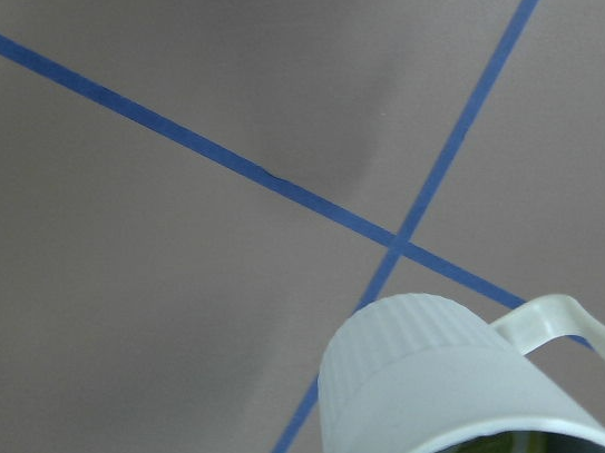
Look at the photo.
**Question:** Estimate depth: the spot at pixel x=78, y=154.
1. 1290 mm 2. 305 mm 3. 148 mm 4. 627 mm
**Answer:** 2

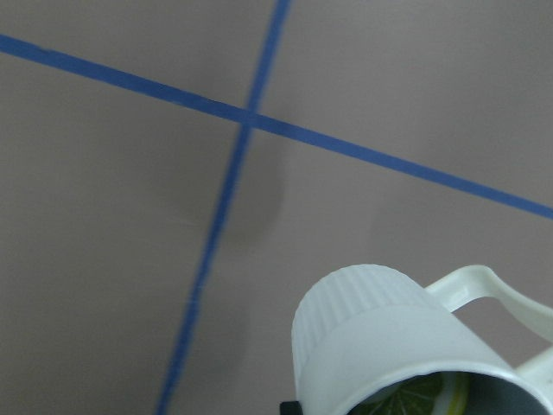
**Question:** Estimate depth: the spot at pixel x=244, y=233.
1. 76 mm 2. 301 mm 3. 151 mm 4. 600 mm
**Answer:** 2

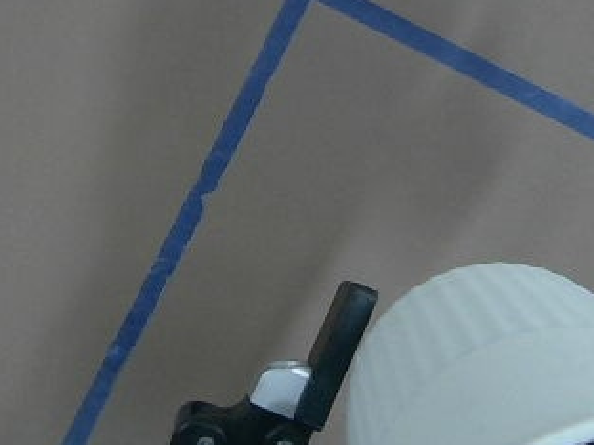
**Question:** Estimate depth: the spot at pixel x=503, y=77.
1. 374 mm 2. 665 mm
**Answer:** 1

